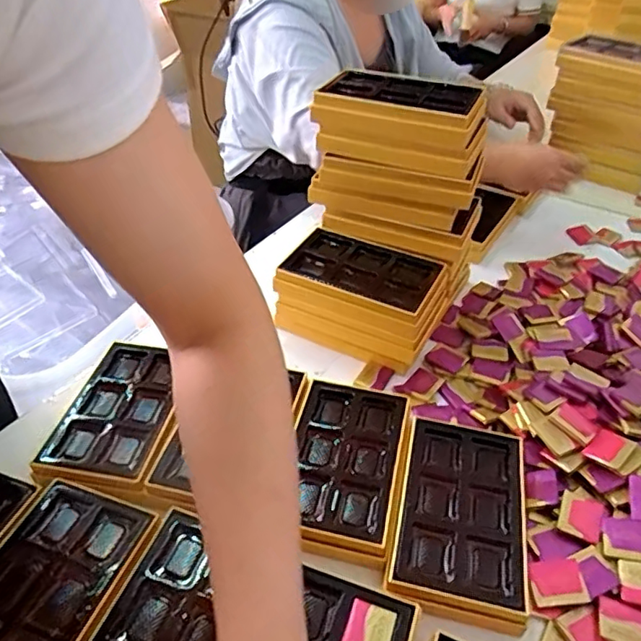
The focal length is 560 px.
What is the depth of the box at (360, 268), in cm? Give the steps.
Edges: (289, 255), (432, 297)
Real size ~ 16.3 cm
Size in the image = sqrt((432 - 289)**2 + (297 - 255)**2) = 149 px
Depth = focal length * real size / size in the image = 560 * 16.3 / 149 = 61.3 cm
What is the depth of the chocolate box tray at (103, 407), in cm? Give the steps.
Edges: (165, 348), (77, 480)
Real size ~ 15.2 cm
Size in the image = sqrt((165 - 77)**2 + (480 - 348)**2) = 159 px
Depth = focal length * real size / size in the image = 560 * 15.2 / 159 = 53.5 cm
